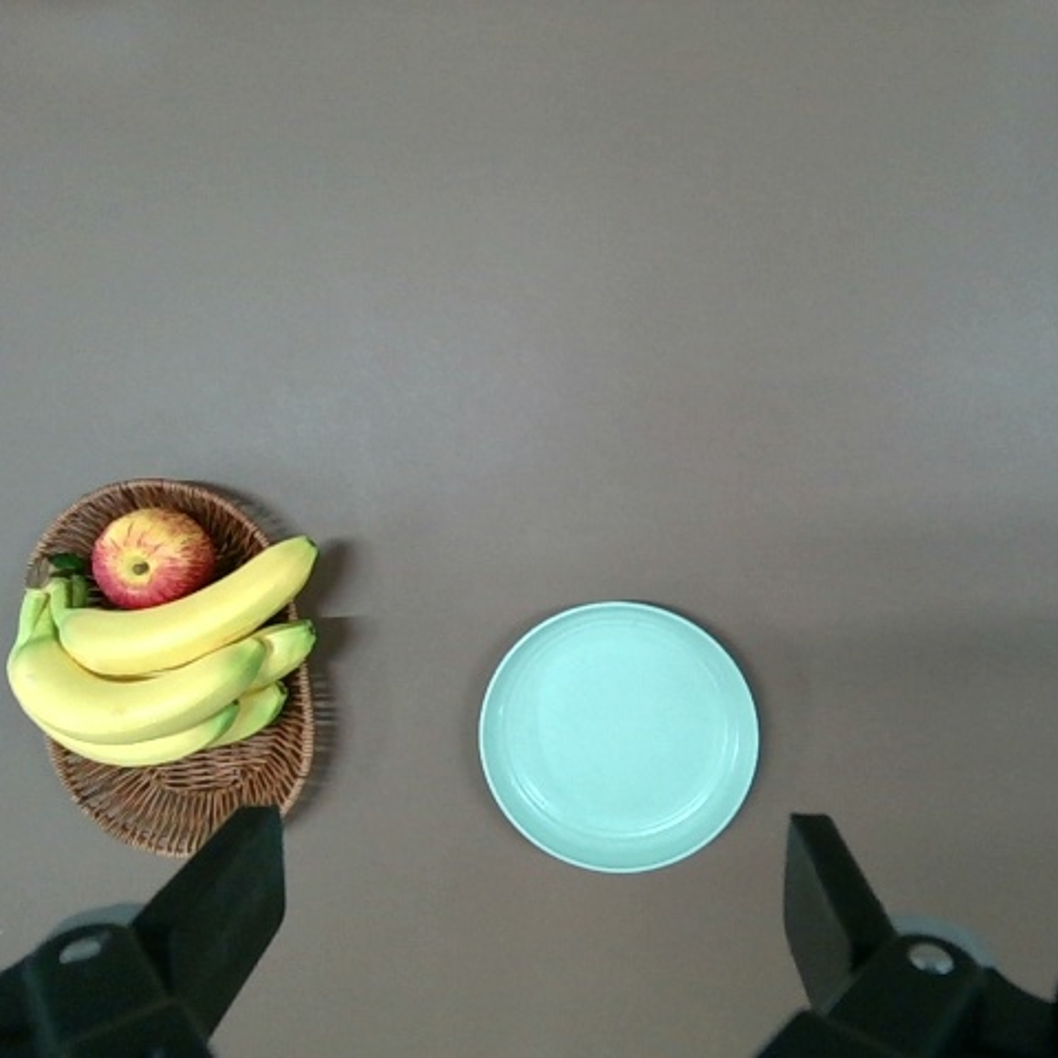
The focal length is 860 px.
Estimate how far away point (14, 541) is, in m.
0.643
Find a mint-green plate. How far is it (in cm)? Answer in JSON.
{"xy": [620, 732], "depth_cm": 62.6}
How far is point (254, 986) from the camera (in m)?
0.671
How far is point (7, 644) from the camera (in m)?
0.651
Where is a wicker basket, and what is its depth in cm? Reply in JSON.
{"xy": [166, 810], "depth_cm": 64.3}
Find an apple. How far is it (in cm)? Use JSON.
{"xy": [155, 556], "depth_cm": 56.8}
